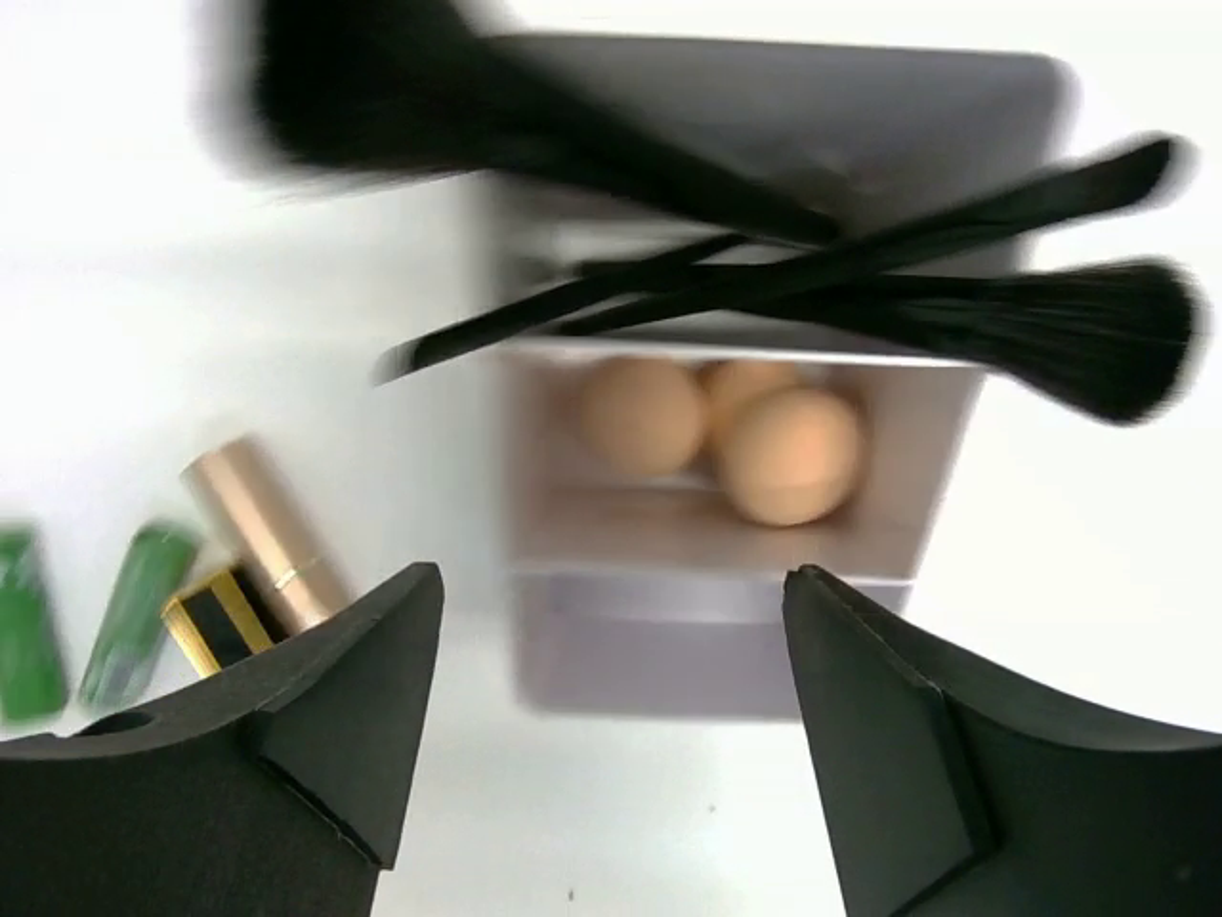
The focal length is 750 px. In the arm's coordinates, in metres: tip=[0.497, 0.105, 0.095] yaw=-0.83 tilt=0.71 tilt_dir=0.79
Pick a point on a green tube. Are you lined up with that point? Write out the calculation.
Green tube: at (163, 549)
Going straight down, the gripper lands at: (617, 535)
Offset right in the image ≈ -0.156 m
Offset up in the image ≈ -0.021 m
Image right, in the arm's axes = (cos(yaw), sin(yaw)) = (cos(-0.83), sin(-0.83)) = (0.675, -0.738)
Image up, in the arm's axes = (-sin(yaw), cos(yaw)) = (0.738, 0.675)
Move = offset right × image right + offset up × image up = -0.156 × (0.675, -0.738) + (-0.021) × (0.738, 0.675) = (-0.121, 0.101) m
Goal = tip + move = (0.497, 0.105) + (-0.121, 0.101) = (0.376, 0.206) m
Distance to move = √((-0.121)² + 0.101²) = 0.158 m
Lined up (within 0.02 m)? 0.158 ≥ 0.02, so no
